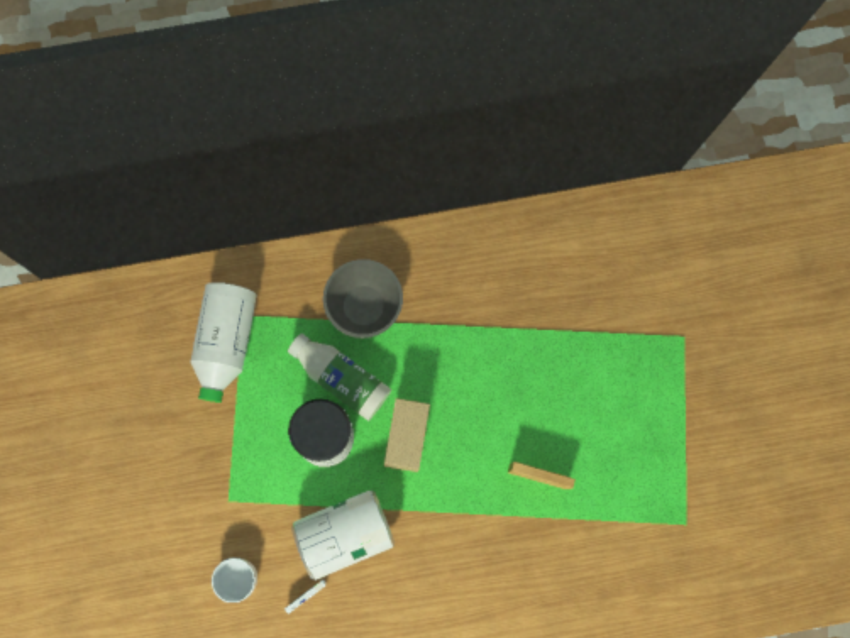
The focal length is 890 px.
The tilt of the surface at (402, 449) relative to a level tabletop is 0°.
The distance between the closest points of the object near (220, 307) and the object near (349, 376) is 0.05m.
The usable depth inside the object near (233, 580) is 0.03m.
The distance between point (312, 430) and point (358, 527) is 0.13m.
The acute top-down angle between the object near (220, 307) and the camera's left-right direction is 82°.
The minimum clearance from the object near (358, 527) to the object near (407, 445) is 0.04m.
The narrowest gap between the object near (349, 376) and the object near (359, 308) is 0.02m.
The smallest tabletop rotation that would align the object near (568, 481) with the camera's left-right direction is 15°.
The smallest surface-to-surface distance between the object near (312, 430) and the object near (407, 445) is 0.04m.
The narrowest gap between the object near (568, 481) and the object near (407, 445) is 0.11m.
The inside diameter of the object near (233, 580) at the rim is 0.05m.
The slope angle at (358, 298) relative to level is 1°.
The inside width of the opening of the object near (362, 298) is 0.09m.
